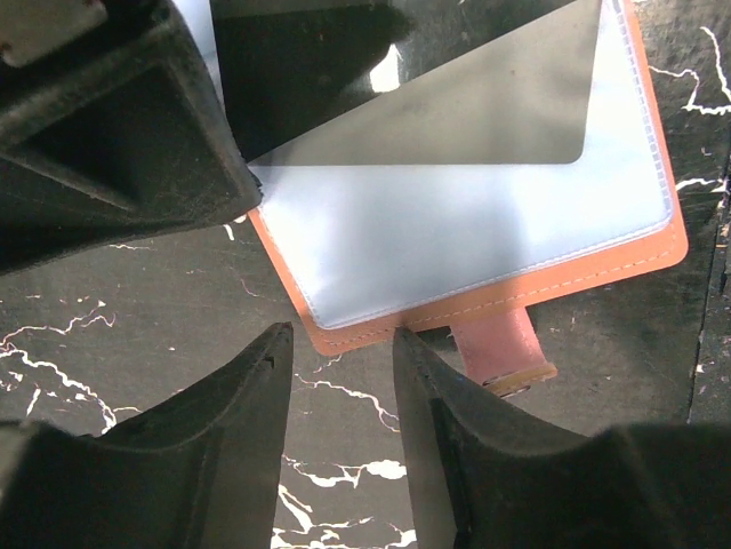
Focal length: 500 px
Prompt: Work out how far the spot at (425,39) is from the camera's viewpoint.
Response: 4 inches

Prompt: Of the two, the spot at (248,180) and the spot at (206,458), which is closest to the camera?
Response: The spot at (206,458)

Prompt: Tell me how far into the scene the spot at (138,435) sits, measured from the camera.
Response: 3 inches

